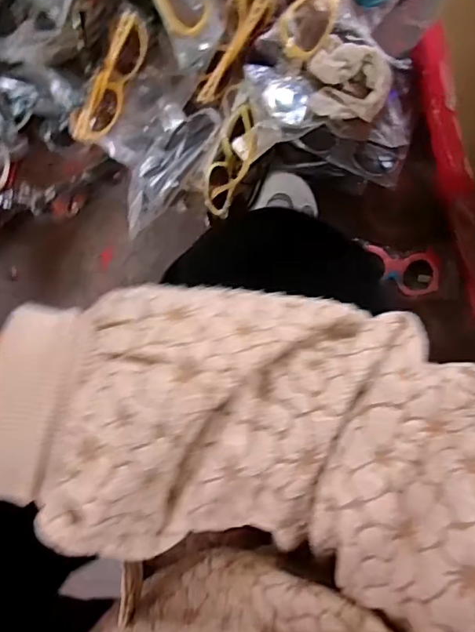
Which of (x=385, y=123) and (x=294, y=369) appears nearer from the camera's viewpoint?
(x=294, y=369)

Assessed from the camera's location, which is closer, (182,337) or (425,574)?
(425,574)

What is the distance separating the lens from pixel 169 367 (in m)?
0.18

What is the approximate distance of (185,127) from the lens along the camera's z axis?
620 millimetres

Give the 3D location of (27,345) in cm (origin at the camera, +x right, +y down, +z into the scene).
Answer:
(-7.4, 1.0, 19.0)

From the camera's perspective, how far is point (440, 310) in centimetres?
72.1

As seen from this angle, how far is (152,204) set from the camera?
594 millimetres

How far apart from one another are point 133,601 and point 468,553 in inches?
6.41

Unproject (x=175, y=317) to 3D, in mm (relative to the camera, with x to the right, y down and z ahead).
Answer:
(-23, 0, 196)

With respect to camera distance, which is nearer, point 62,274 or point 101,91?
point 101,91

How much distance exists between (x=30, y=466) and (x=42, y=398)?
24 millimetres

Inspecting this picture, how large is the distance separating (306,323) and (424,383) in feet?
0.16

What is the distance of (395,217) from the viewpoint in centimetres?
70.1

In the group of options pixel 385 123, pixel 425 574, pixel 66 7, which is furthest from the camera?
pixel 385 123

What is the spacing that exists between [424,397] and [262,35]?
52.7 centimetres

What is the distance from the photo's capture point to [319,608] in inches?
7.45

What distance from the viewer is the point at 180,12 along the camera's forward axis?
0.56m

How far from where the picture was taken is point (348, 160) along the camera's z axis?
63.3cm

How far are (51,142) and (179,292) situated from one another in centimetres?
51.3

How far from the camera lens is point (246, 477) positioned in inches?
7.15

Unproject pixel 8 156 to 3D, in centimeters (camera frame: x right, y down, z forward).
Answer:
(-27.3, -19.3, 63.1)

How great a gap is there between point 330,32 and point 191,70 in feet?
0.57

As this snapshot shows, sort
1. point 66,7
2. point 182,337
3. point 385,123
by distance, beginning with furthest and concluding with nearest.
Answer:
point 385,123 → point 66,7 → point 182,337
